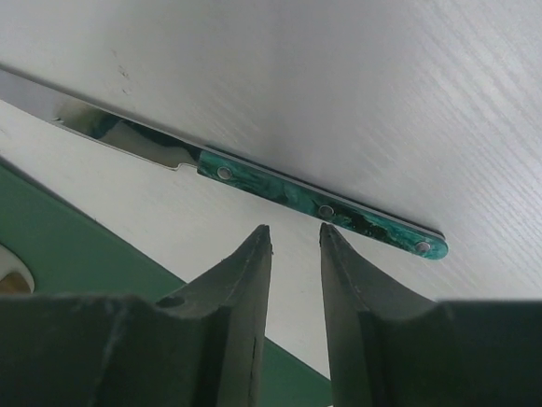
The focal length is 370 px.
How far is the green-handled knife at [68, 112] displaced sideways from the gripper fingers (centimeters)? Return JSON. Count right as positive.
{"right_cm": -9.7}
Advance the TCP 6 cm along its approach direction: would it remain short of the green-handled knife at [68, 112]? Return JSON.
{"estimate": false}
